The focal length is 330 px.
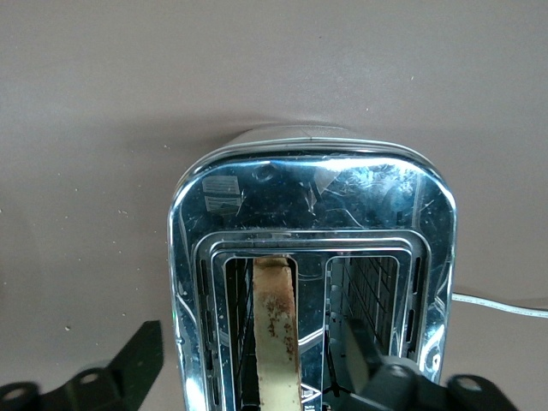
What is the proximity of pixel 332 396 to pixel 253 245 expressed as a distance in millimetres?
131

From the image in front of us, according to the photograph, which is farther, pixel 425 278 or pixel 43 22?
pixel 43 22

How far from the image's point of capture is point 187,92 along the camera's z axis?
1.051 ft

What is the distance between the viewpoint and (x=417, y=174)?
0.512 ft

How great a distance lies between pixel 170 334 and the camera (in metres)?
0.396

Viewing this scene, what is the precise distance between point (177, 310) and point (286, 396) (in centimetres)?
7.2

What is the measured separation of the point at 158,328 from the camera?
149 mm

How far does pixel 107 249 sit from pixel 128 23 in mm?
232

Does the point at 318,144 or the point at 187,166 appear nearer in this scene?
the point at 318,144

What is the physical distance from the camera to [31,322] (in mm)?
395

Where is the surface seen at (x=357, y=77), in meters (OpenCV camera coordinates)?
(0.077, -0.123, 0.313)

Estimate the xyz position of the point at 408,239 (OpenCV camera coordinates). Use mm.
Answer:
(65, 16, 161)

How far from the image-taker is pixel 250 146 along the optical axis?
0.535ft

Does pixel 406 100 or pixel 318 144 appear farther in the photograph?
pixel 406 100

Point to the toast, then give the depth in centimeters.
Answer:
(276,330), 15.5 centimeters

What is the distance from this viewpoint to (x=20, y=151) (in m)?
0.339

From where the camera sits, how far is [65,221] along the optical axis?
35.9 centimetres

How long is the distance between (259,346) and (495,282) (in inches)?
13.01
